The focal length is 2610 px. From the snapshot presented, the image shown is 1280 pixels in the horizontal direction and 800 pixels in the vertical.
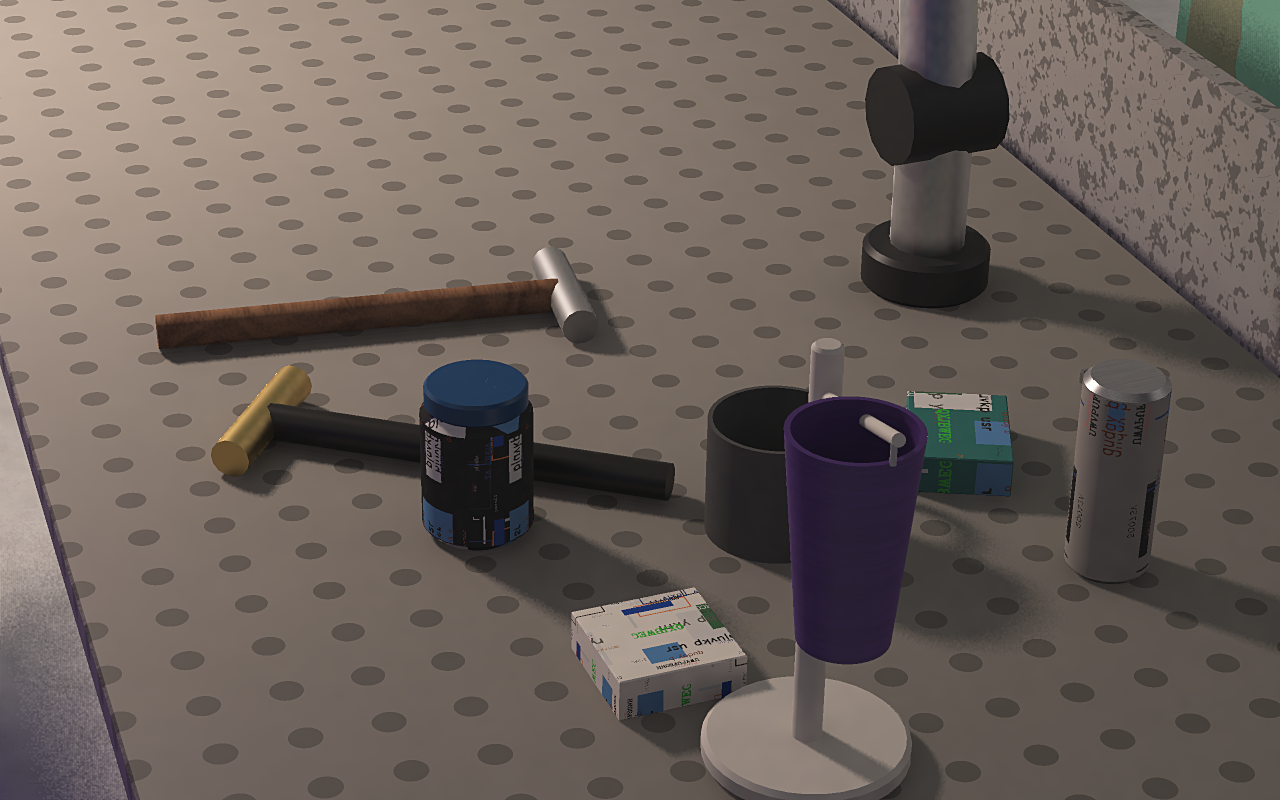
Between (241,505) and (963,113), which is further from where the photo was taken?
(963,113)

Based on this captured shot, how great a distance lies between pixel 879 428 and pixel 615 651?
346mm

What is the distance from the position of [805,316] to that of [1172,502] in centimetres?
34.7

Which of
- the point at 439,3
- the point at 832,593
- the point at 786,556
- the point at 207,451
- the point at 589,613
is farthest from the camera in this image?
the point at 439,3

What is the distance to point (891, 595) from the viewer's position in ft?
4.057

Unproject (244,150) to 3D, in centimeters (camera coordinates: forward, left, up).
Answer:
(219.2, 33.2, 21.0)

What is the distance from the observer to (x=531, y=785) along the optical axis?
1427mm

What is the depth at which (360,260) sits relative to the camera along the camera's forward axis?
2.008m

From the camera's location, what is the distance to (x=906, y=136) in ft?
6.195

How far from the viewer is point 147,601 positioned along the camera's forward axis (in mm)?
1583

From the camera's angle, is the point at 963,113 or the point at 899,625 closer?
the point at 899,625

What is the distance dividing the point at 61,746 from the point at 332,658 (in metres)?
1.507

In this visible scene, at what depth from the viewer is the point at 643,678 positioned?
1473 millimetres

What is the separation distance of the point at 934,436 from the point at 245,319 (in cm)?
50.6

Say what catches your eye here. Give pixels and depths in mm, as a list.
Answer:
- box (965,443): 1715 mm
- hammer (395,310): 1893 mm

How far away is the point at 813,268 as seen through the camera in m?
2.008

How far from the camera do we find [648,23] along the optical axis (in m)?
2.474

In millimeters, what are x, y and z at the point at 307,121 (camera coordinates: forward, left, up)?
(2250, 287, 240)
